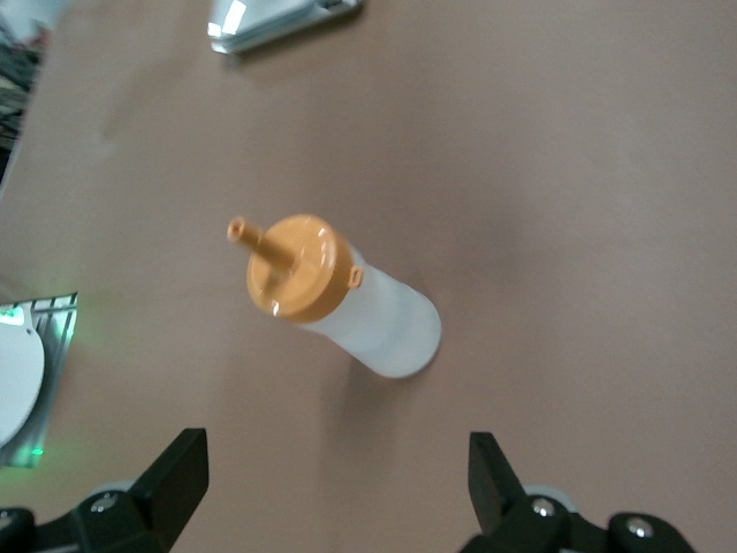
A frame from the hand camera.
- distance camera to pixel [198, 287]: 0.47 m.
- far object pixel [608, 73] vs pixel [16, 152]: Pixel [16, 152].
- pixel [546, 263]-pixel [108, 97] closer to camera: Pixel [546, 263].
- pixel [336, 295] z-depth: 0.23 m.
- distance from pixel [108, 97] to pixel [681, 490]: 0.82 m.
